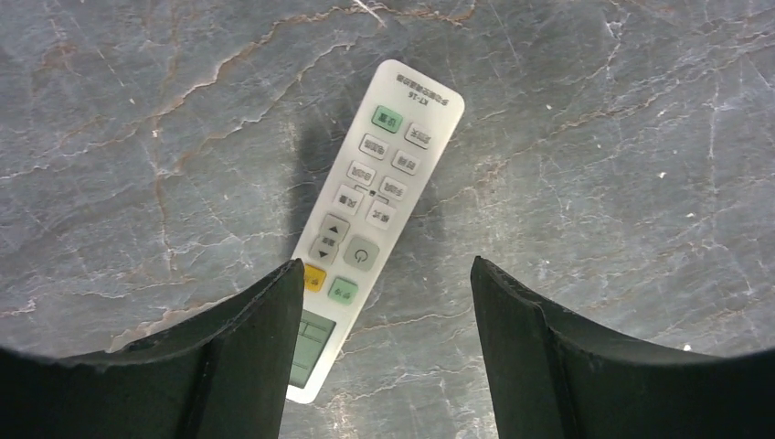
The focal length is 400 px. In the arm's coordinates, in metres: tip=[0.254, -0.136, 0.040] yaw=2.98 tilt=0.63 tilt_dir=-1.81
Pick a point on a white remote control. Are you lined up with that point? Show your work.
White remote control: at (410, 112)
Going straight down, the gripper lands at: (386, 262)
Gap right in the image ≈ 0.010 m
Gap up in the image ≈ 0.058 m
Image right, in the arm's axes = (cos(yaw), sin(yaw)) = (cos(2.98), sin(2.98)) = (-0.987, 0.161)
Image up, in the arm's axes = (-sin(yaw), cos(yaw)) = (-0.161, -0.987)
Move = gap right * image right + gap up * image up = 0.010 * (-0.987, 0.161) + 0.058 * (-0.161, -0.987) = (-0.019, -0.056) m
New position = tip + move = (0.254, -0.136) + (-0.019, -0.056) = (0.235, -0.192) m
Length of the move = sqrt((-0.019)^2 + (-0.056)^2) = 0.059 m
Lined up (within 0.02 m)? 0.059 >= 0.02, so no
